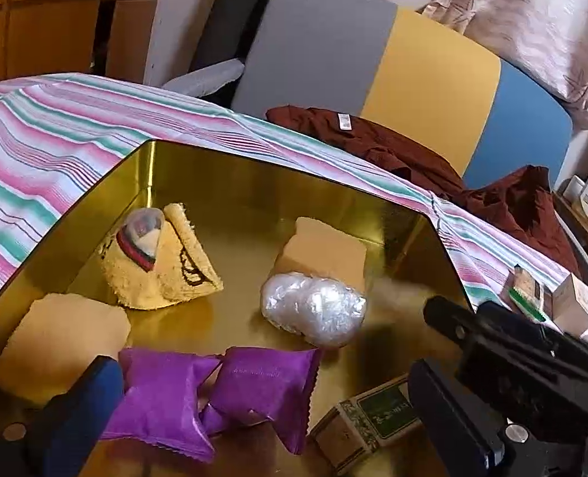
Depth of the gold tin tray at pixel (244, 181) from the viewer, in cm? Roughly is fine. 31 centimetres.
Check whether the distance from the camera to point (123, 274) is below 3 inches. No.
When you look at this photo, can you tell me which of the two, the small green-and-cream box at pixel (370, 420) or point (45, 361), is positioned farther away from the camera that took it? The small green-and-cream box at pixel (370, 420).
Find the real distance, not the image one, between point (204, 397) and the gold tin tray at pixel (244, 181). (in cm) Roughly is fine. 20 centimetres.
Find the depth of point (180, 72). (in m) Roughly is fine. 1.24 metres.
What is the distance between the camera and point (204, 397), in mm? 151 millimetres.
